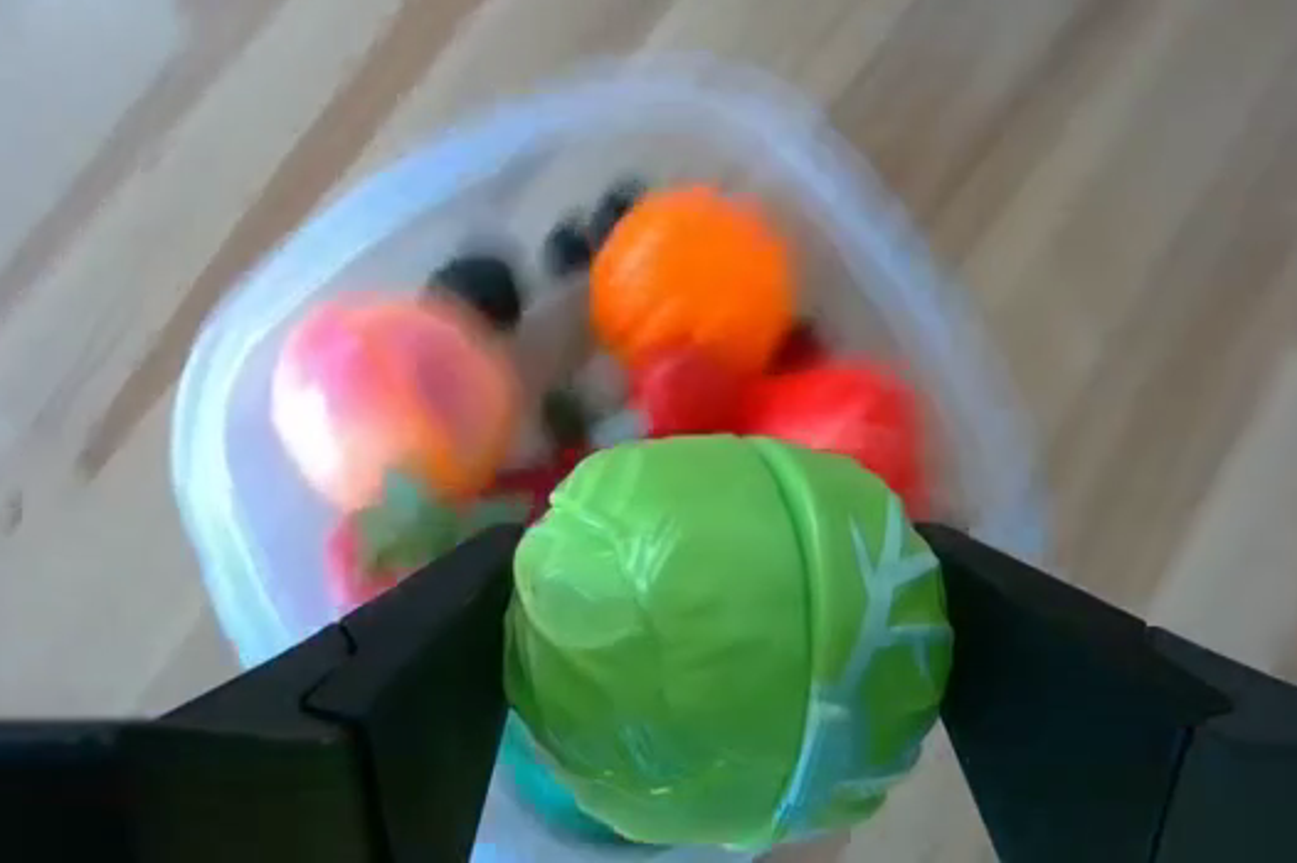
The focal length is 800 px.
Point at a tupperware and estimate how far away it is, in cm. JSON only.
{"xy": [662, 122], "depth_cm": 24.5}
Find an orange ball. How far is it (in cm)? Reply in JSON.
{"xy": [689, 284], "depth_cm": 18.7}
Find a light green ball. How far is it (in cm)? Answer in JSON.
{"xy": [728, 627], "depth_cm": 7.4}
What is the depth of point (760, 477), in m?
0.08
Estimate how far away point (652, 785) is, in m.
0.08
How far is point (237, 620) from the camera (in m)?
0.21
